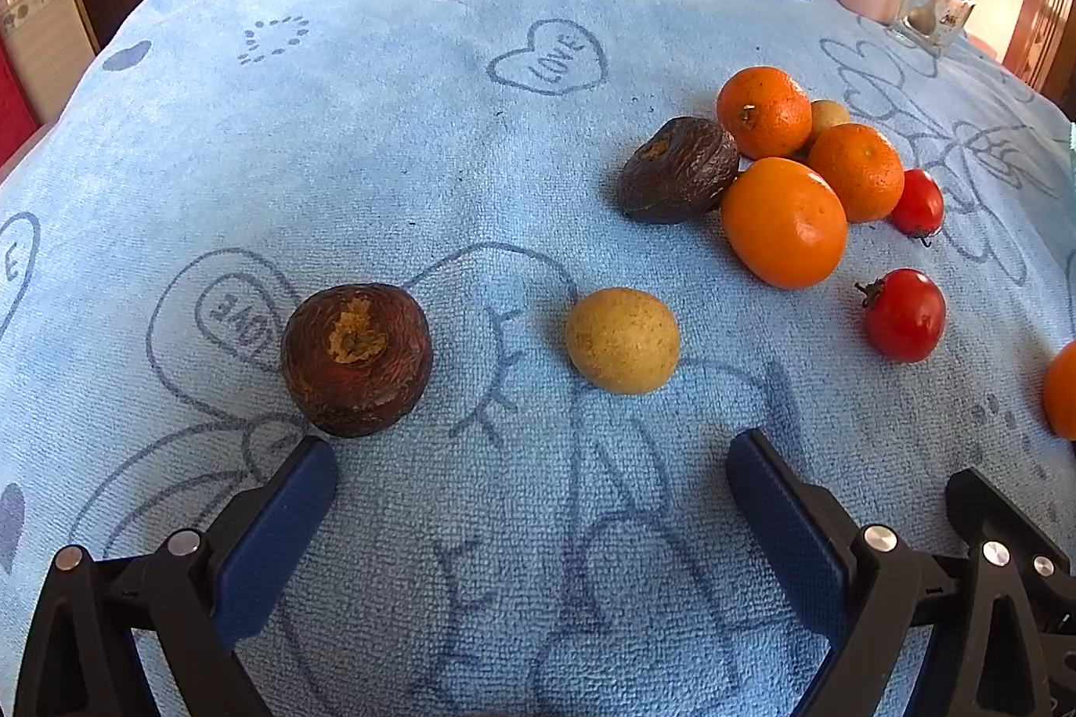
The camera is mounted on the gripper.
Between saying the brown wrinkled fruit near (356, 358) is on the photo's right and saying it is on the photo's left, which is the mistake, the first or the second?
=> The first.
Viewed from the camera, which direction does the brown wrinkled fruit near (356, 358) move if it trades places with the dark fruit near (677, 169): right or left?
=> Right.
